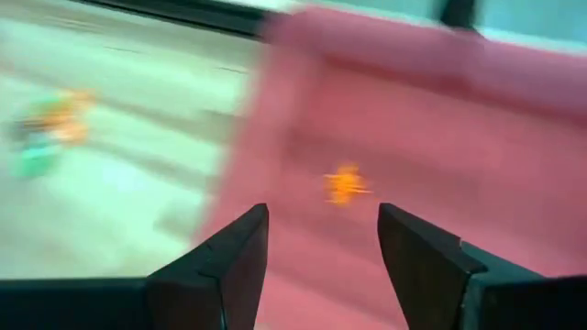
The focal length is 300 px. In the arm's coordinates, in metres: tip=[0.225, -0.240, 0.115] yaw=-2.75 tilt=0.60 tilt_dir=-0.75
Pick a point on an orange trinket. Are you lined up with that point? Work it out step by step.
Orange trinket: at (346, 184)
Where the gripper would land, going straight down: (356, 217)
Gap right in the image ≈ -0.008 m
Gap up in the image ≈ 0.024 m
Image right, in the arm's axes = (cos(yaw), sin(yaw)) = (cos(-2.75), sin(-2.75)) = (-0.924, -0.382)
Image up, in the arm's axes = (-sin(yaw), cos(yaw)) = (0.382, -0.924)
Move = gap right × image right + gap up × image up = -0.008 × (-0.924, -0.382) + 0.024 × (0.382, -0.924) = (0.017, -0.019) m
New position = tip + move = (0.225, -0.240) + (0.017, -0.019) = (0.242, -0.259) m
Length of the move = √(0.017² + (-0.019)²) = 0.025 m
Lined up (within 0.02 m)? 0.025 ≥ 0.02, so no
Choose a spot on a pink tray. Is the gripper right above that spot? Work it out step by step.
Pink tray: at (514, 119)
Where the gripper would land, going straight down: (356, 217)
Gap right in the image ≈ 0.107 m
Gap up in the image ≈ 0.065 m
Image right, in the arm's axes = (cos(yaw), sin(yaw)) = (cos(-2.75), sin(-2.75)) = (-0.924, -0.382)
Image up, in the arm's axes = (-sin(yaw), cos(yaw)) = (0.382, -0.924)
Move = gap right × image right + gap up × image up = 0.107 × (-0.924, -0.382) + 0.065 × (0.382, -0.924) = (-0.074, -0.101) m
New position = tip + move = (0.225, -0.240) + (-0.074, -0.101) = (0.151, -0.341) m
Length of the move = √((-0.074)² + (-0.101)²) = 0.125 m
Lined up (within 0.02 m)? 0.125 ≥ 0.02, so no
